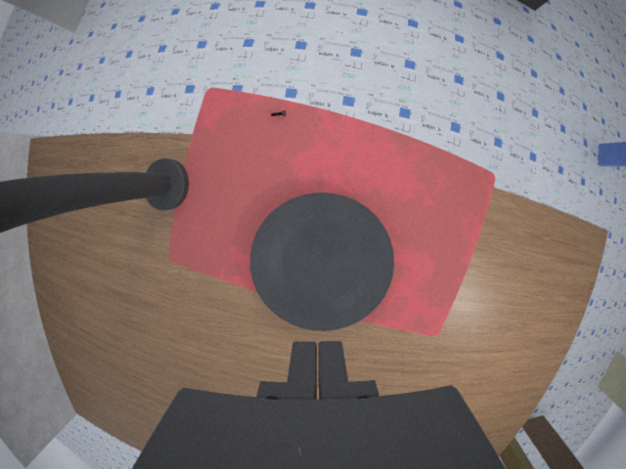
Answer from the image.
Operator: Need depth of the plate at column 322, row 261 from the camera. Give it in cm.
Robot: 42.4
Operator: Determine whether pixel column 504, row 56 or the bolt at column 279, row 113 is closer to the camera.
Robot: bolt at column 279, row 113
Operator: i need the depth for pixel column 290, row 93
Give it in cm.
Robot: 111.1
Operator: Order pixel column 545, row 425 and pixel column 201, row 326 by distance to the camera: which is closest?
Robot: pixel column 201, row 326
